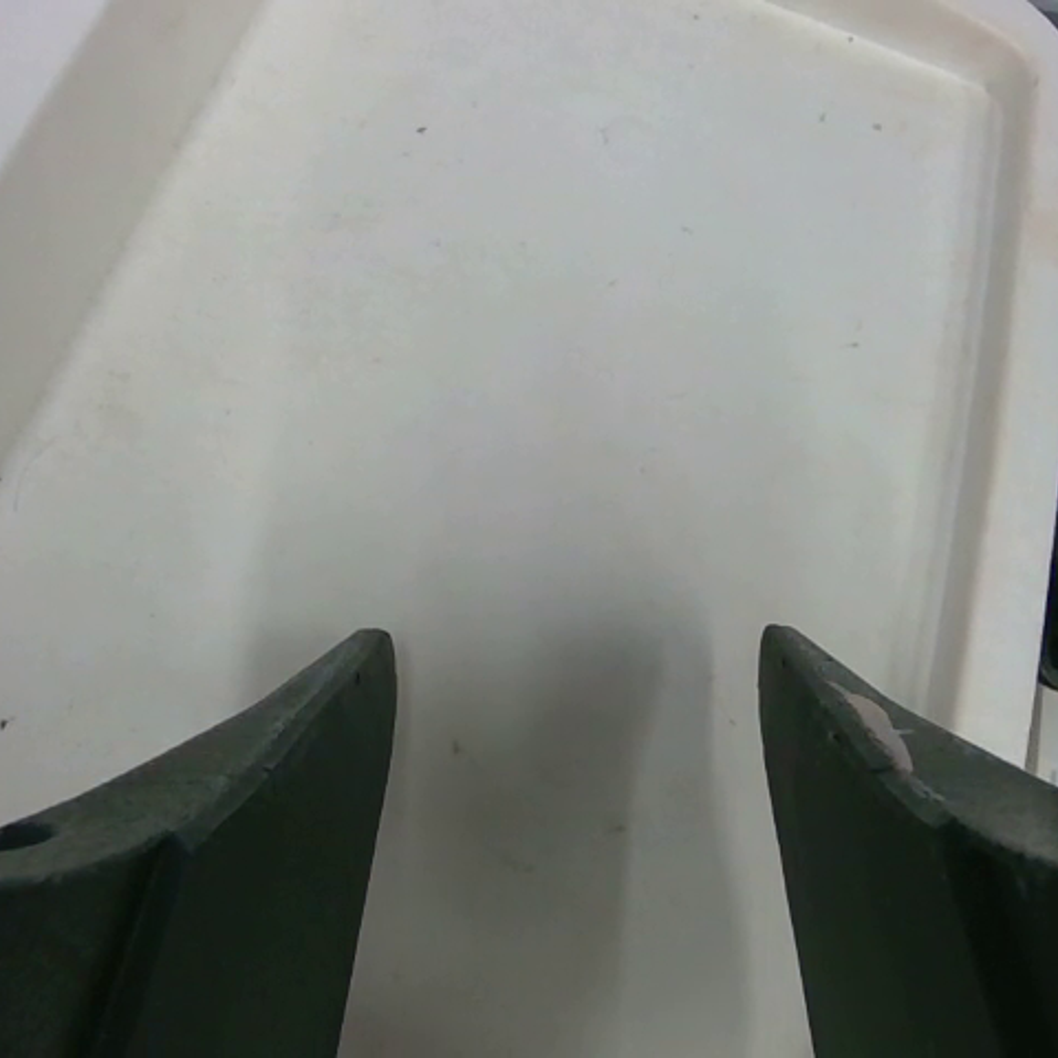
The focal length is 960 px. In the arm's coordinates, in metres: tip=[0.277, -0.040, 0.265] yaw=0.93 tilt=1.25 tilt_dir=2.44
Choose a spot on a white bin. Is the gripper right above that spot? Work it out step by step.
White bin: at (483, 325)
Going straight down, the gripper lands at: (563, 667)
Error right in the picture: about -0.015 m
Error up in the picture: about 0.065 m
Picture right, in the arm's axes = (cos(yaw), sin(yaw)) = (cos(0.93), sin(0.93)) = (0.598, 0.802)
Picture up, in the arm's axes = (-sin(yaw), cos(yaw)) = (-0.802, 0.598)
Move = error right * picture right + error up * picture up = -0.015 * (0.598, 0.802) + 0.065 * (-0.802, 0.598) = (-0.061, 0.027) m
New position = tip + move = (0.277, -0.040) + (-0.061, 0.027) = (0.216, -0.013) m
Distance to move = sqrt((-0.061)^2 + 0.027^2) = 0.067 m
Lined up (within 0.02 m)? 0.067 >= 0.02, so no
